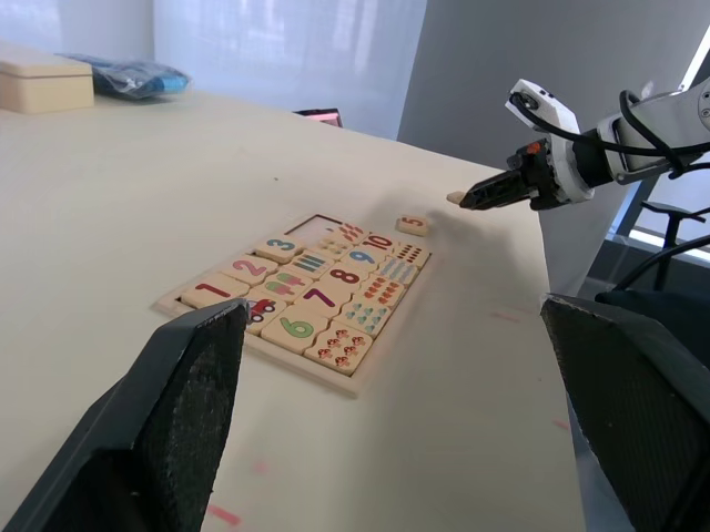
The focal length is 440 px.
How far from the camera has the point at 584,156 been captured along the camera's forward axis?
0.380m

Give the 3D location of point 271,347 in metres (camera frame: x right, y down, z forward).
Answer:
(-0.043, 0.044, 0.231)

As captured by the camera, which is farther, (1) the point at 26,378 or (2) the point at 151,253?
(2) the point at 151,253

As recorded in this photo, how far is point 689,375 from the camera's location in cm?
6.4

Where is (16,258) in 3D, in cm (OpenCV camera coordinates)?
(-19.7, -0.3, 25.5)

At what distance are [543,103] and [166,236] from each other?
331 millimetres

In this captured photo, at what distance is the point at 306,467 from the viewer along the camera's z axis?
0.571 ft

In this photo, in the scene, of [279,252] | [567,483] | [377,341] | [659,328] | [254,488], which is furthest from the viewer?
[279,252]

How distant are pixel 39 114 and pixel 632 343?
2.159 feet

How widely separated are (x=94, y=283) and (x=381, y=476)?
19.1 centimetres

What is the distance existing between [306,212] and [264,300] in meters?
0.159

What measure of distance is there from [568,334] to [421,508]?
11.2cm

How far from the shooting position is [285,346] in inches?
9.17

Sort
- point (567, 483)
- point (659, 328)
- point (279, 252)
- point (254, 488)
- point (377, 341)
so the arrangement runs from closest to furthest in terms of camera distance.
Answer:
point (659, 328), point (254, 488), point (567, 483), point (377, 341), point (279, 252)

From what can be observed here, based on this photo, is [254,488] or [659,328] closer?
[659,328]

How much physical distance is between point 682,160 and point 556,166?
9.2 centimetres

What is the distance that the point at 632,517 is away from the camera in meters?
0.070

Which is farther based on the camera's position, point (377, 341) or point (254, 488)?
point (377, 341)

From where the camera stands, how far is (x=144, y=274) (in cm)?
26.7

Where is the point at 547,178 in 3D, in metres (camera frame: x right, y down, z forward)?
(0.179, -0.078, 0.397)

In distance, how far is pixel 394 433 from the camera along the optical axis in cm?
19.8

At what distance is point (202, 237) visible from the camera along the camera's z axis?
32.3cm

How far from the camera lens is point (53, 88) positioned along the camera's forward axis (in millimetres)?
546
